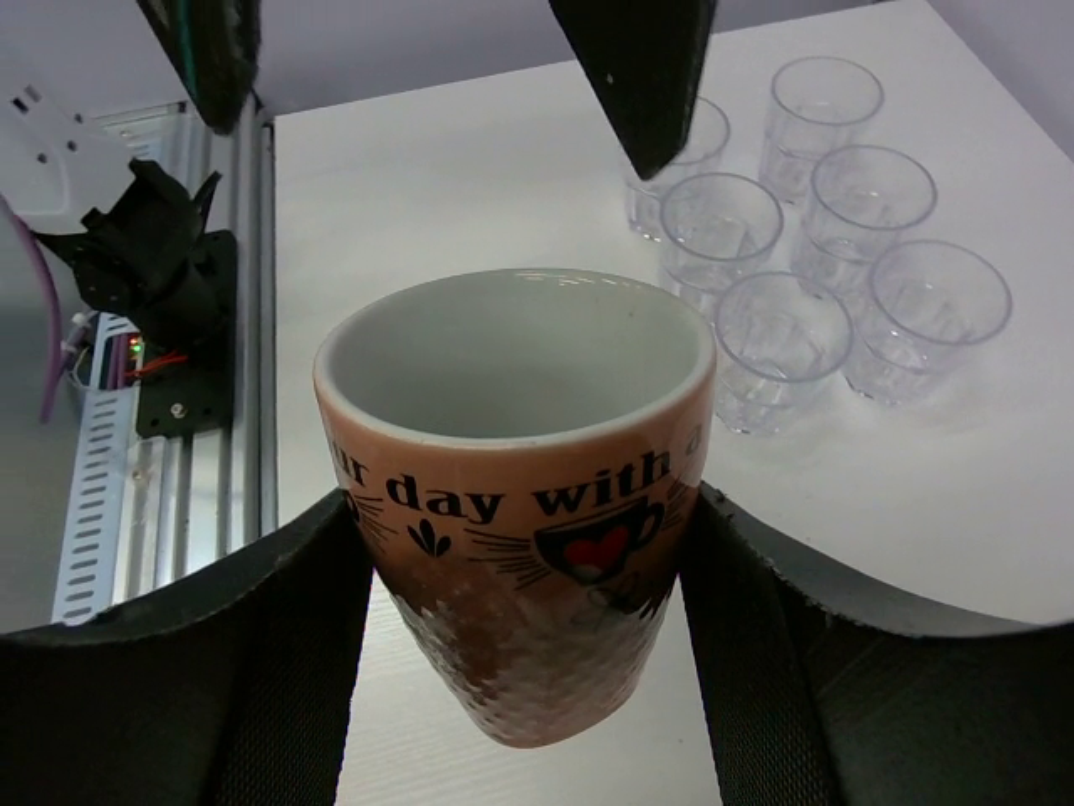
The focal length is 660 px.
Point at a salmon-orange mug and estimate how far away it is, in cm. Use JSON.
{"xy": [516, 415], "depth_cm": 15.0}
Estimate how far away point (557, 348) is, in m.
0.145
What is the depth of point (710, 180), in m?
0.468
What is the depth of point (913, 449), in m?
0.446
